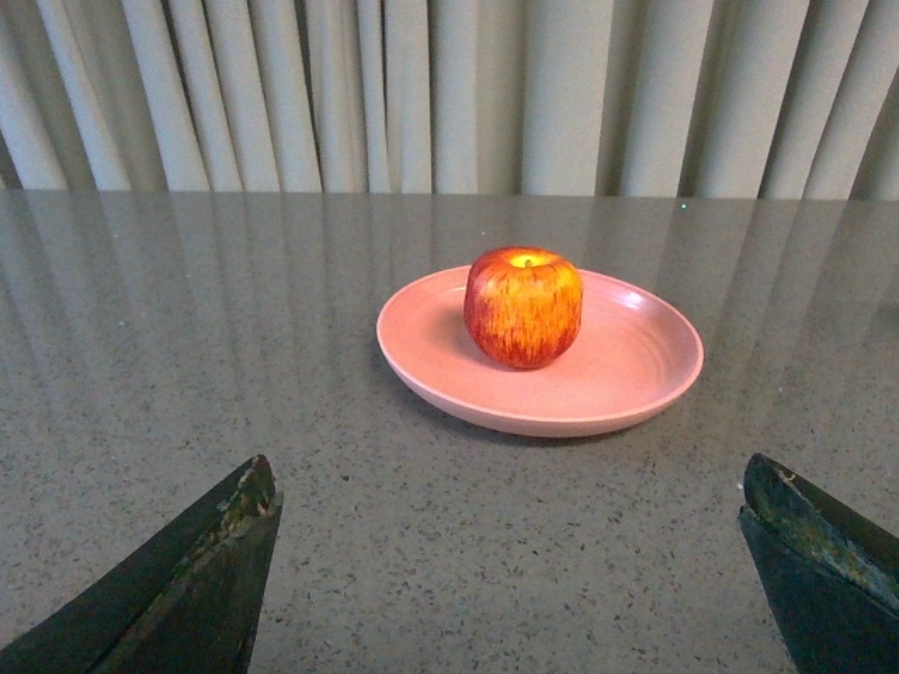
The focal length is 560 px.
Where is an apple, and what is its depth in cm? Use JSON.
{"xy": [523, 308], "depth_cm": 30.5}
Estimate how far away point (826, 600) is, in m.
0.079
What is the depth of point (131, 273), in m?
0.483
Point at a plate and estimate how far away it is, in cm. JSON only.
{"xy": [632, 368], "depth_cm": 33.9}
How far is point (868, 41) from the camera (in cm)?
62.4
